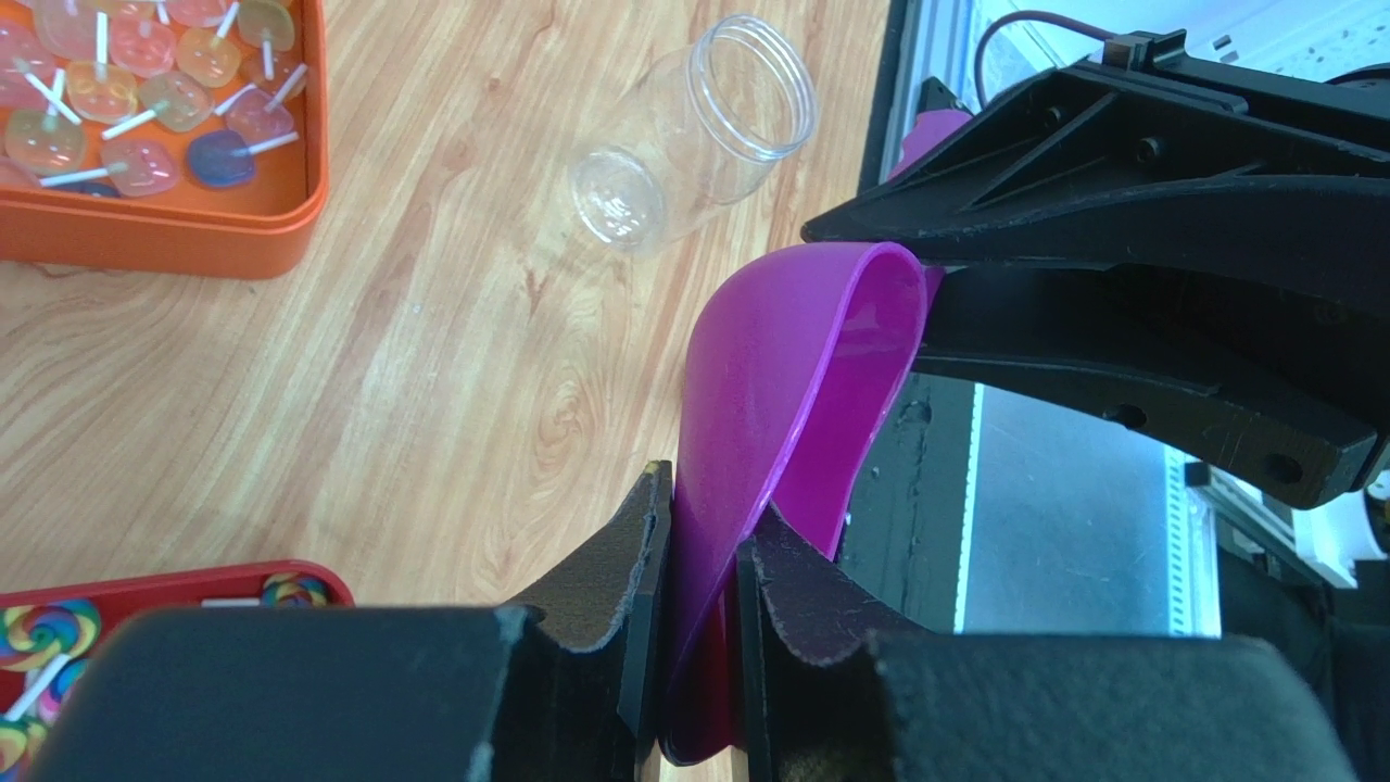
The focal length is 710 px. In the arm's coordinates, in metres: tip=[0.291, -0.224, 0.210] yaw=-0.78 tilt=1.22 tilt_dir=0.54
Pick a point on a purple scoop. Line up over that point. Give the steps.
Purple scoop: at (808, 327)
Going straight down, the gripper lands at: (448, 537)
Gap right in the picture ≈ -0.008 m, ignoring height (the point only appears right of the landing spot because of the viewpoint)
Gap up in the picture ≈ 0.021 m
Picture right, in the arm's axes = (cos(yaw), sin(yaw)) = (cos(-0.78), sin(-0.78)) = (0.711, -0.703)
Picture up, in the arm's axes = (-sin(yaw), cos(yaw)) = (0.703, 0.711)
Move = gap right × picture right + gap up × picture up = -0.008 × (0.711, -0.703) + 0.021 × (0.703, 0.711) = (0.009, 0.021) m
Target = tip + move = (0.291, -0.224) + (0.009, 0.021) = (0.300, -0.203) m
Length of the move = √(0.009² + 0.021²) = 0.023 m
Already lined up (within 0.02 m)? 0.023 ≥ 0.02, so no
